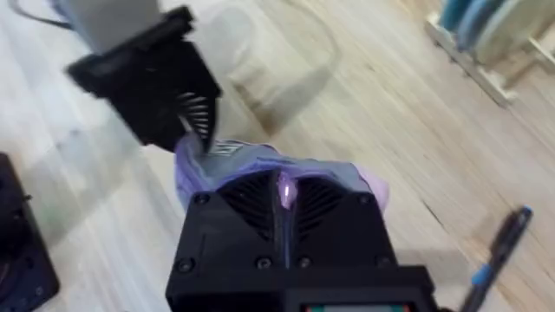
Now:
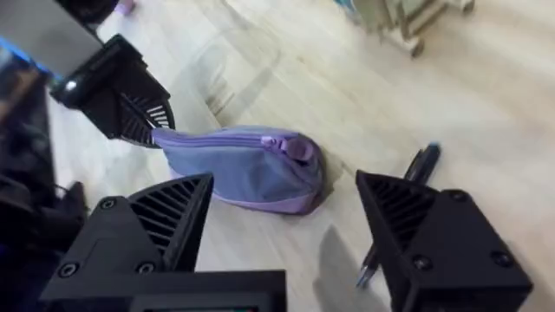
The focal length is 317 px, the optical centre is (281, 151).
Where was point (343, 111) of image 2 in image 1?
[427, 147]
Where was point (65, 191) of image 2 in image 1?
out of view
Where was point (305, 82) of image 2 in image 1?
[378, 99]
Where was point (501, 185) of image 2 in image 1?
out of view
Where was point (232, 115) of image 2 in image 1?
[279, 116]
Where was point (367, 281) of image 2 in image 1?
out of view
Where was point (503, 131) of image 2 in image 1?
out of view
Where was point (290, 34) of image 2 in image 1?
[355, 30]
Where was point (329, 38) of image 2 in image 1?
[406, 53]
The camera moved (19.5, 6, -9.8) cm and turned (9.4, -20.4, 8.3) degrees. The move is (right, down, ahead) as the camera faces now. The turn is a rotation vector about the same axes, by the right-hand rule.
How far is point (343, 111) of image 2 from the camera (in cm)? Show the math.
Match in image 1: (427, 147)
Lens distortion: small
Corrected for the turn = (427, 147) rotated by (-9.4, 20.4, -8.3) degrees = (602, 169)
Disparity in x = 602 − 343 = 259 px
Pixels from centre = 602 − 281 = 321 px
Depth = (focal length × move right − pixels from centre × move ahead) ÷ disparity = (317 × 19.5 − 321 × (-9.8)) ÷ 259 = (6181.5 − (-3145.8)) ÷ 259 = 9327.3 ÷ 259 = 36.0 cm
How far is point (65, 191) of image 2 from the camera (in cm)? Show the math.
Match in image 1: out of view, so can't triangulate
Depth by eye ≈ 60.0 cm
